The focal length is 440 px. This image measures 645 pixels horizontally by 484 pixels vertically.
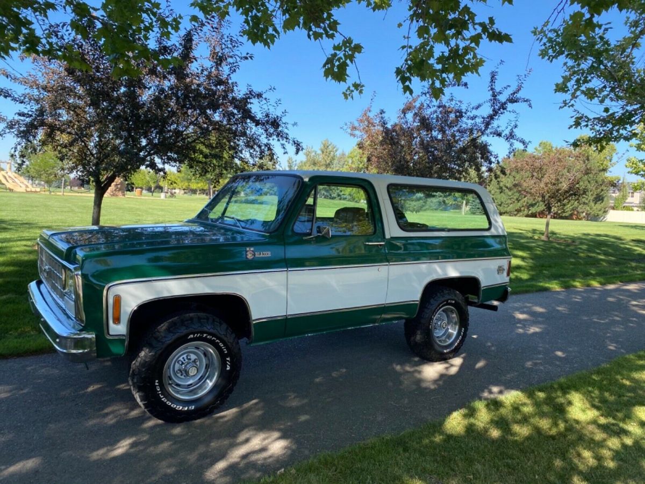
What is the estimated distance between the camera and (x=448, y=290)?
4988 millimetres

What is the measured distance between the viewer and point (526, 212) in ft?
165

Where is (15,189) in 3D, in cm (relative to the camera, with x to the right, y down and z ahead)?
(-3738, -639, 5309)

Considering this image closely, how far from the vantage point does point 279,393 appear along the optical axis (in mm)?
3959

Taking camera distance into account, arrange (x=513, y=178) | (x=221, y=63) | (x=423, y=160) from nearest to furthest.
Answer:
(x=221, y=63)
(x=423, y=160)
(x=513, y=178)

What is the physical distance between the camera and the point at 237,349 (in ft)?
11.8

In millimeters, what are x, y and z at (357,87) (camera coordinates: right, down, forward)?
(506, -2250, 6363)

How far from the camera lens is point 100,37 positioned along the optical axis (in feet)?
17.6

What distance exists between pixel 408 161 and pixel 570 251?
807cm

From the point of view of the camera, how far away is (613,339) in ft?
20.0

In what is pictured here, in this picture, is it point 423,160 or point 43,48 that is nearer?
point 43,48

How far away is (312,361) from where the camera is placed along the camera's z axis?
15.7 ft

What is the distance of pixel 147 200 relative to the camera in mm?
46531

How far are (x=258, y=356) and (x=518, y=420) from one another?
2.65 metres

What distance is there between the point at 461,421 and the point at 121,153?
604cm

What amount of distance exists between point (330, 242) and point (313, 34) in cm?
317

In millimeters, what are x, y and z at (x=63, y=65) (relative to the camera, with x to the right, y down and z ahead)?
(-4105, -2795, 6895)

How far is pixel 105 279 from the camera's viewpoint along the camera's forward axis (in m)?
3.00

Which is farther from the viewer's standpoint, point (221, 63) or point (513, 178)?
point (513, 178)

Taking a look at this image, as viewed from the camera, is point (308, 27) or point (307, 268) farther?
point (308, 27)

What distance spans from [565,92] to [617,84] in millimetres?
1311

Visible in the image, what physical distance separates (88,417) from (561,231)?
92.2ft

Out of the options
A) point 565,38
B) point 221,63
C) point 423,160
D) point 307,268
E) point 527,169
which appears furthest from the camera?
point 527,169
